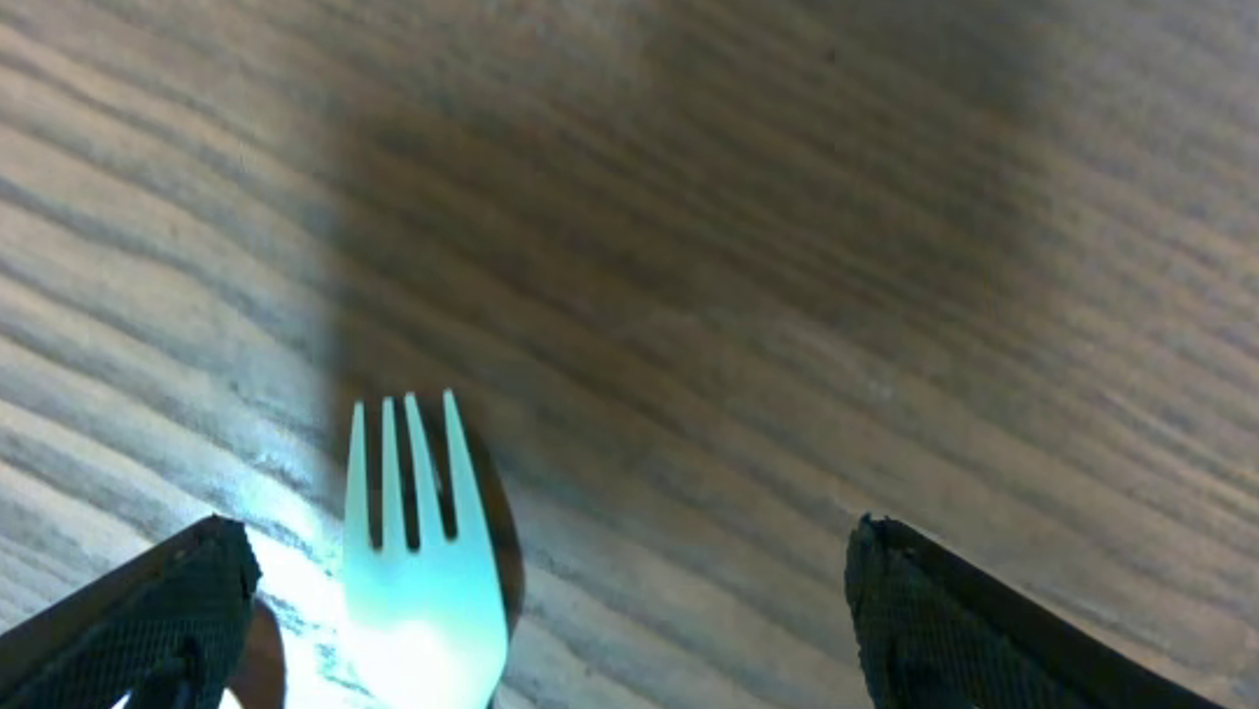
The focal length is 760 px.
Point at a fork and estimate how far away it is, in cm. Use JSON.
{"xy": [425, 609], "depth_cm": 12.2}
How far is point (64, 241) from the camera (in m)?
0.128
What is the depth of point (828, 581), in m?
0.135
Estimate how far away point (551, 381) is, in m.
0.132
